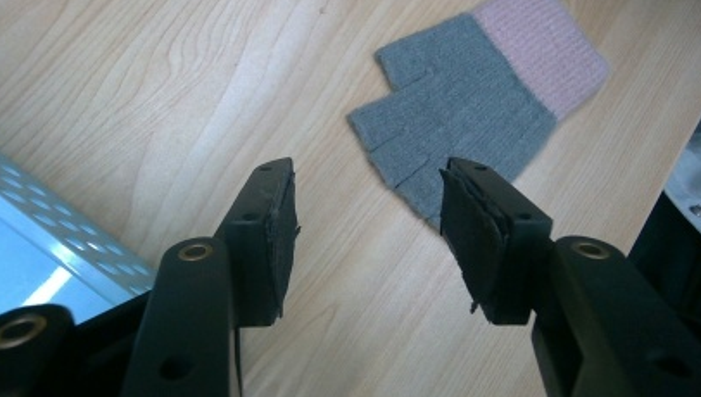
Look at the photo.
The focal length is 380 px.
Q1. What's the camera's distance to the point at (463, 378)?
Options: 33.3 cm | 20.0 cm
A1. 20.0 cm

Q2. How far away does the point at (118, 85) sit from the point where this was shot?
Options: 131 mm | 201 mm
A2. 201 mm

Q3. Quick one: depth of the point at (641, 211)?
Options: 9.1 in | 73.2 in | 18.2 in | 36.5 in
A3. 9.1 in

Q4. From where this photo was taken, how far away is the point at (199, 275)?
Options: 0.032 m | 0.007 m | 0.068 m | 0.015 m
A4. 0.068 m

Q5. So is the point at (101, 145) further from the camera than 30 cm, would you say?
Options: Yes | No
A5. No

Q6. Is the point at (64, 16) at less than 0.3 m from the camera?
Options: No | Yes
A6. Yes

